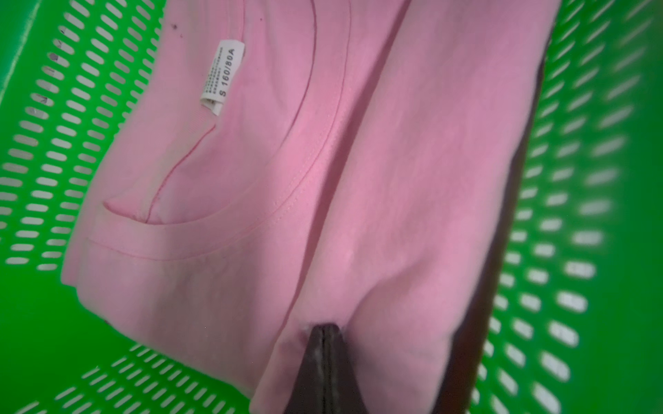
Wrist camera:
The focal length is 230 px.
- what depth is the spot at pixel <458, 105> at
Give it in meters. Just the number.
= 0.09
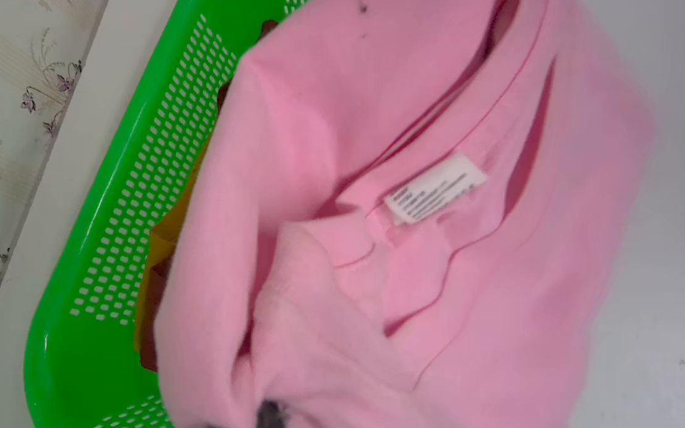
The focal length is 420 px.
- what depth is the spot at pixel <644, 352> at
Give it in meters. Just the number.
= 0.31
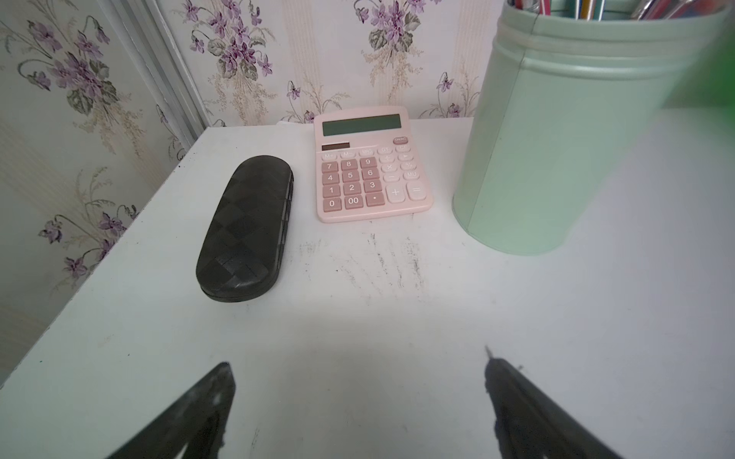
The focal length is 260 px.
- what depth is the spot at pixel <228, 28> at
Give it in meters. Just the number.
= 0.35
